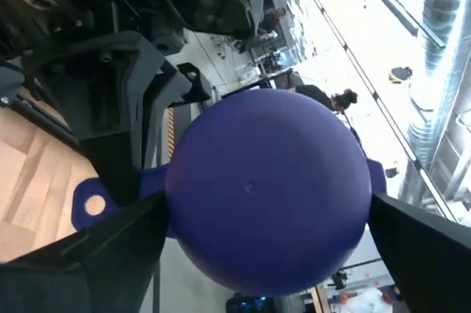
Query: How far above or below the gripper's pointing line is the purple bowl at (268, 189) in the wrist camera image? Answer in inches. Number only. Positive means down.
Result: -0.6
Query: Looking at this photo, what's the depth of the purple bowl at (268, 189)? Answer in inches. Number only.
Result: 3.3
